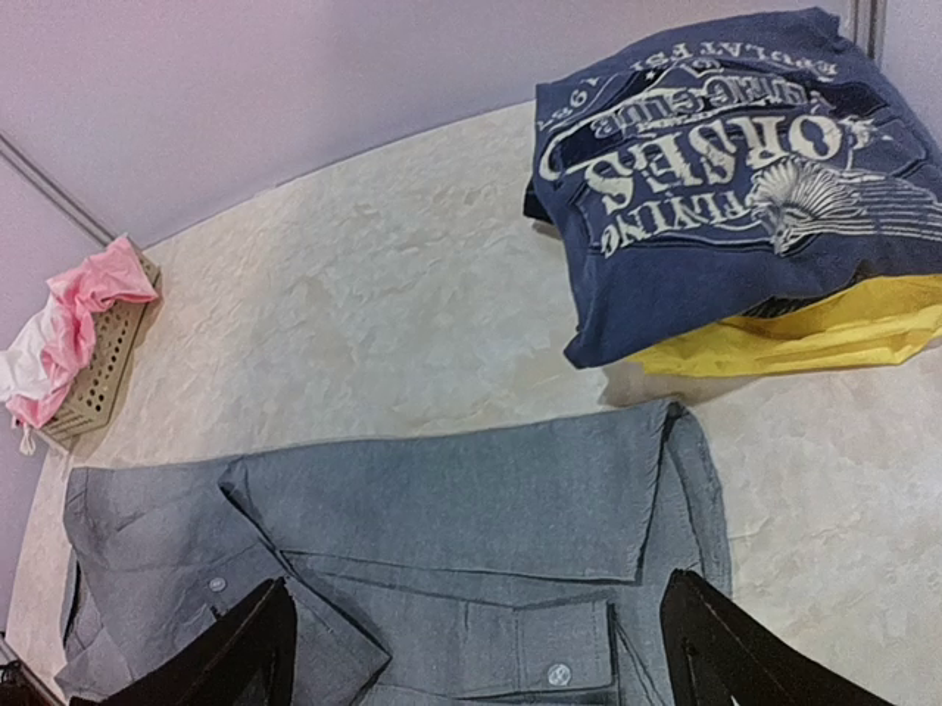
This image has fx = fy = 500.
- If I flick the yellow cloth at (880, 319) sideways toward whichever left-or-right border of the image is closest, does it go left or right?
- right
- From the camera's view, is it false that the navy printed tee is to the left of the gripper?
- yes
